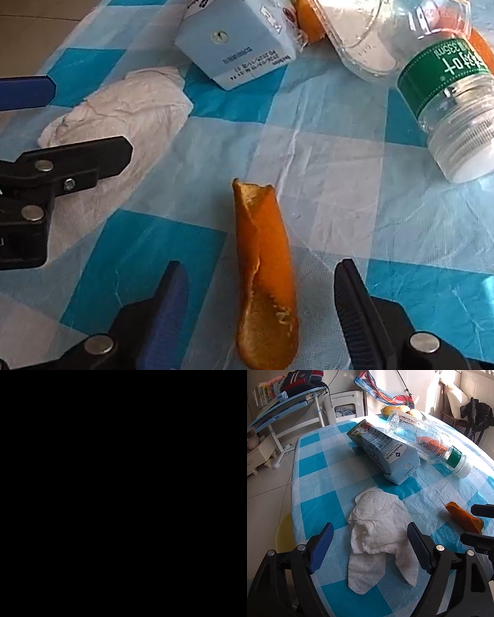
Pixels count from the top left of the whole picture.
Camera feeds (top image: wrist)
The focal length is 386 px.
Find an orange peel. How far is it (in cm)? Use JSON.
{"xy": [265, 289], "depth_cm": 11.5}
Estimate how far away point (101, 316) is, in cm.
13.3
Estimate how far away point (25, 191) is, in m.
0.108
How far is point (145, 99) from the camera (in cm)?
18.2
